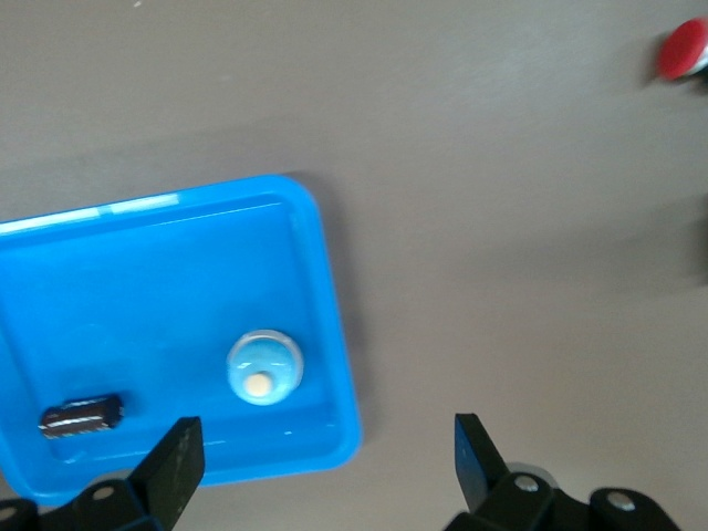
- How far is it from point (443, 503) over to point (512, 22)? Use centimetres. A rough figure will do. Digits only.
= 44
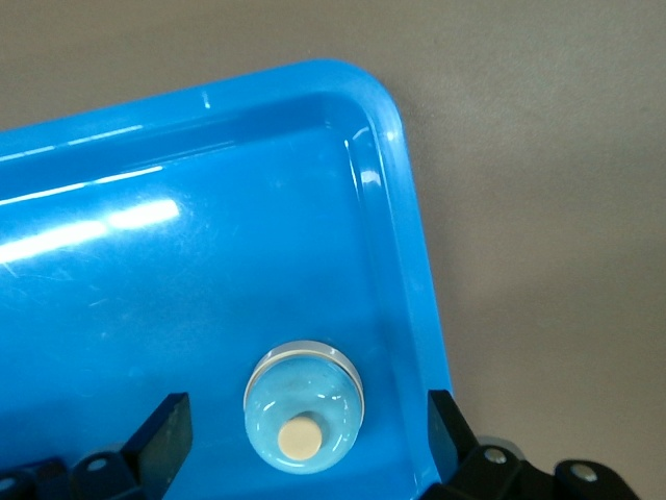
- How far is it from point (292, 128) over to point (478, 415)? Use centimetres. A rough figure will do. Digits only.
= 19
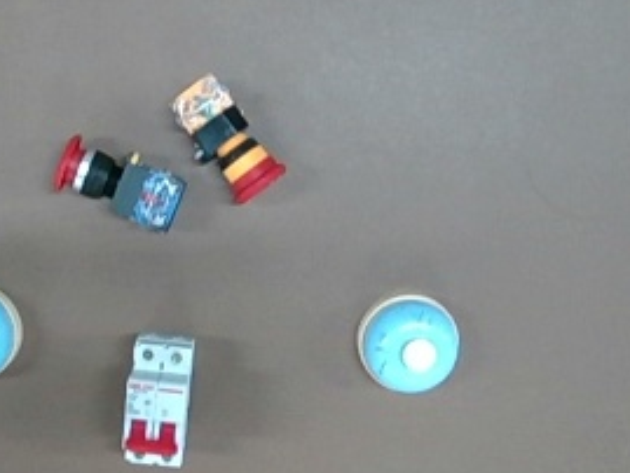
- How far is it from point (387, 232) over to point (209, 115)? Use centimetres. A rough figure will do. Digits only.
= 14
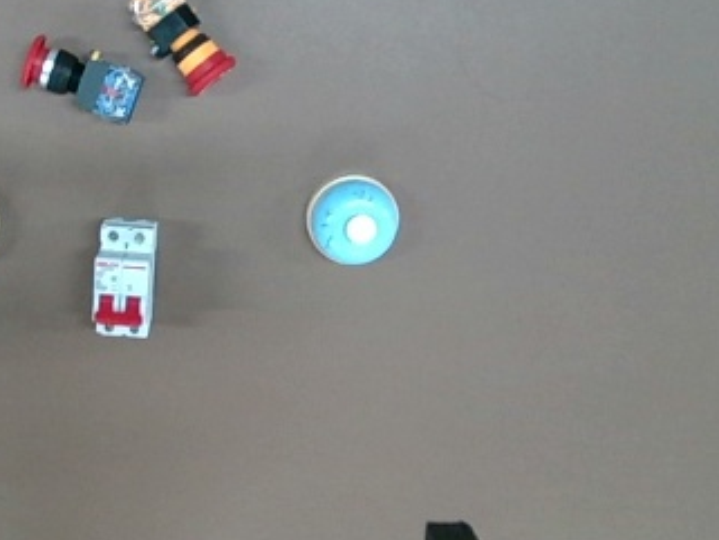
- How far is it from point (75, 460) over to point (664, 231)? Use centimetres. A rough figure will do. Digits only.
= 47
